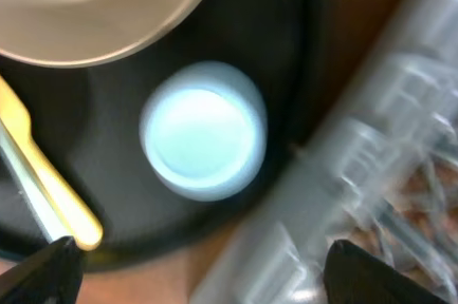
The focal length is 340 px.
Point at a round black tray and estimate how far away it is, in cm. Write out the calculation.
Pixel: (252, 29)
Endpoints: (49, 157), (321, 49)
Apparent span = √((321 − 49)² + (157 − 49)²) = 293 px
Actual span ≈ 21.8 cm
Depth = focal length × actual span ÷ apparent span = 340 × 21.8 ÷ 293 = 25.3 cm
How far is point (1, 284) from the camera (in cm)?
6.5
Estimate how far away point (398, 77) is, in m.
0.179
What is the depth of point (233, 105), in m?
0.163
